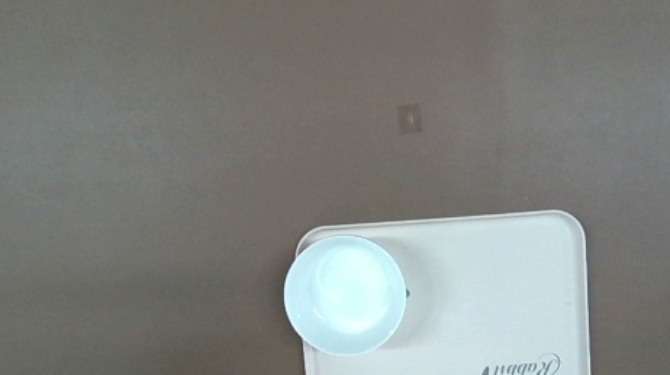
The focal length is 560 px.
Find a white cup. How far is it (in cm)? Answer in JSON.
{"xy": [344, 283], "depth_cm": 58.6}
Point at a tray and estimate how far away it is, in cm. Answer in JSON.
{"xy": [492, 340], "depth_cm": 60.6}
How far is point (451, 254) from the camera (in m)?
0.599
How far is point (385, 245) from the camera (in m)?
0.598
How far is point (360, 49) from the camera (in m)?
0.582
